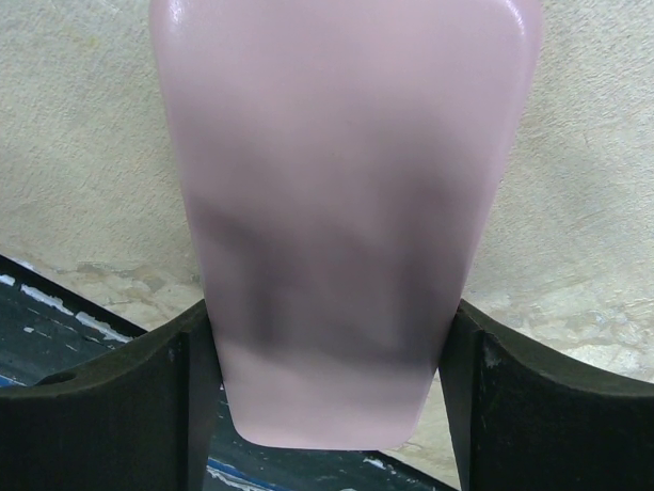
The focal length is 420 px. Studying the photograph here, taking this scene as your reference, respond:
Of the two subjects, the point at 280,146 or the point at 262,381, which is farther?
the point at 262,381

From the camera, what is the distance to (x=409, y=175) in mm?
85

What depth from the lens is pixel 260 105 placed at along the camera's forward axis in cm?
7.6

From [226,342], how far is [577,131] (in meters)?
0.111

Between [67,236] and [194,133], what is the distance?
0.270 ft

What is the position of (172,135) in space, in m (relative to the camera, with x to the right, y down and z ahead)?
(-0.030, -0.021, 0.081)

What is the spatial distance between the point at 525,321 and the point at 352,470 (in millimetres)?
138

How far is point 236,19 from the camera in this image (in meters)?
0.068

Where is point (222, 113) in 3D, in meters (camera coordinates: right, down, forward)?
(-0.019, -0.024, 0.078)

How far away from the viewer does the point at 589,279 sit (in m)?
0.143

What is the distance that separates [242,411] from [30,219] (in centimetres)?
9.0

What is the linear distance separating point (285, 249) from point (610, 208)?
0.101 metres

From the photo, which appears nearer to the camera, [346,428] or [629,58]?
[629,58]

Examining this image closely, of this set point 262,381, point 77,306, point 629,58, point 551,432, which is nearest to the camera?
point 551,432

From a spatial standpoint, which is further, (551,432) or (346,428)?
(346,428)

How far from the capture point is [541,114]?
0.107 m

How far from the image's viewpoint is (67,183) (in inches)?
4.83

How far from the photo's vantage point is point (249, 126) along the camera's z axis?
0.079 m

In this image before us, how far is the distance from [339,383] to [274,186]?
68 millimetres

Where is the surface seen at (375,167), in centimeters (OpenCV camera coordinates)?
(1.0, -1.6, 8.3)

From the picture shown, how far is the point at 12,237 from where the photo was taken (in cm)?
13.6

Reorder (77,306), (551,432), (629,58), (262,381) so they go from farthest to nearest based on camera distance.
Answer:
(77,306)
(262,381)
(629,58)
(551,432)

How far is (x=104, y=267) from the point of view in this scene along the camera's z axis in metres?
0.144
